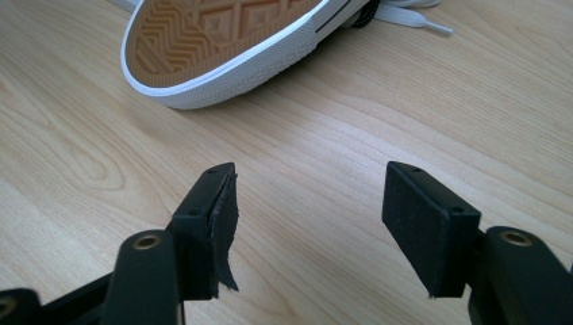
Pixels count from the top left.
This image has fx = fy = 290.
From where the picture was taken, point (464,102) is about 18.2 centimetres away.
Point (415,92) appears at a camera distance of 18.6 centimetres.
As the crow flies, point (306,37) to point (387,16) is 9.6 centimetres.
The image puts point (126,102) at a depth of 18.9 centimetres.
